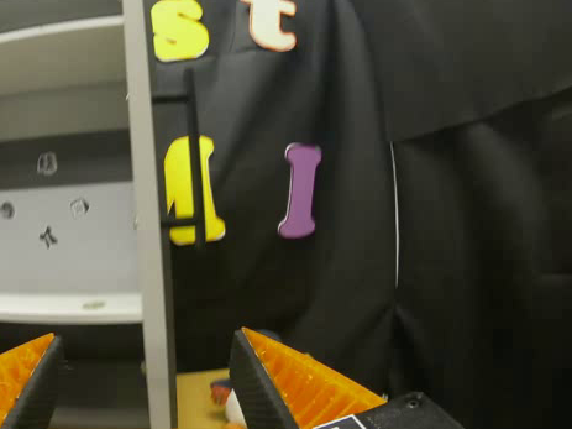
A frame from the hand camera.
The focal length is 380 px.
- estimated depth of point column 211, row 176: 95.6cm
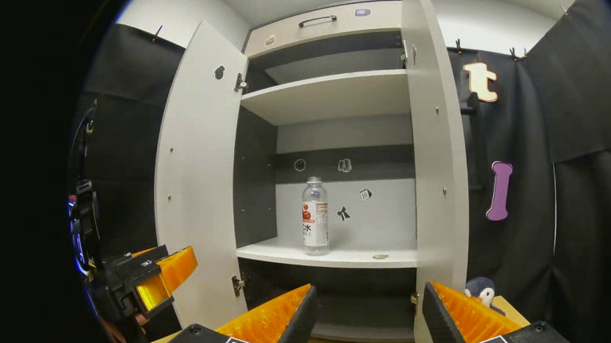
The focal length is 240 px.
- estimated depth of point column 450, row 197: 19.9cm
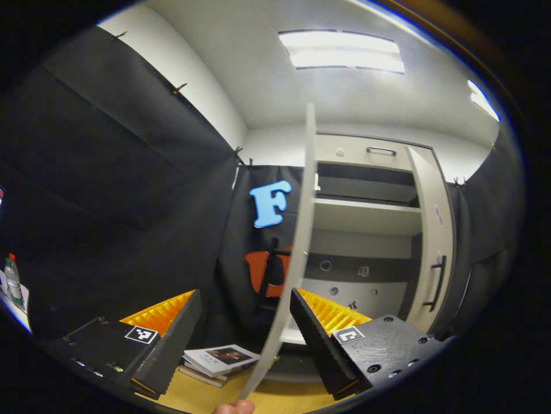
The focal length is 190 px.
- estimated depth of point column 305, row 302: 12.0cm
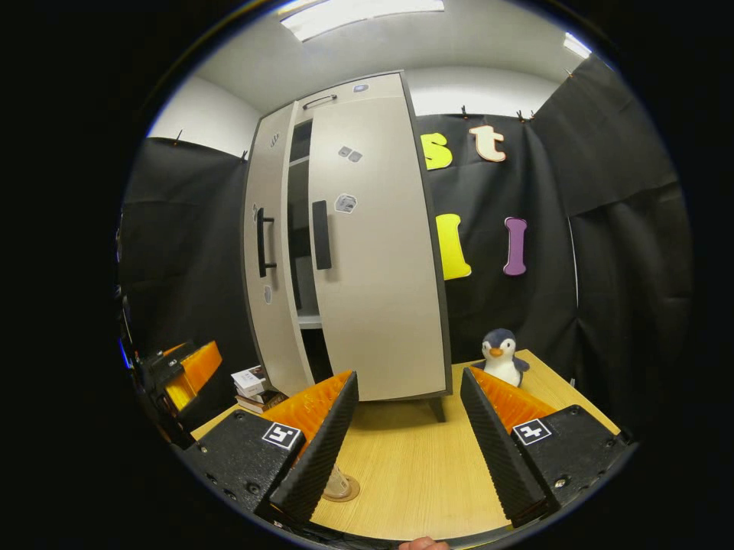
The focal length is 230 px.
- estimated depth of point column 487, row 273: 87.5cm
